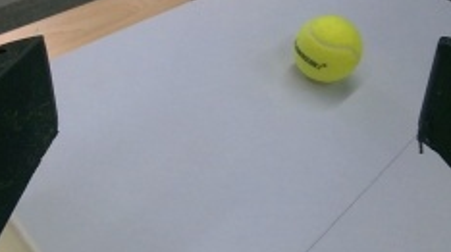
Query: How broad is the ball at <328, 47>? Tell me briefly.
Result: Somewhere near 6.1 cm.
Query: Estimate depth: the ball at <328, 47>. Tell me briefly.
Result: About 39.0 cm.
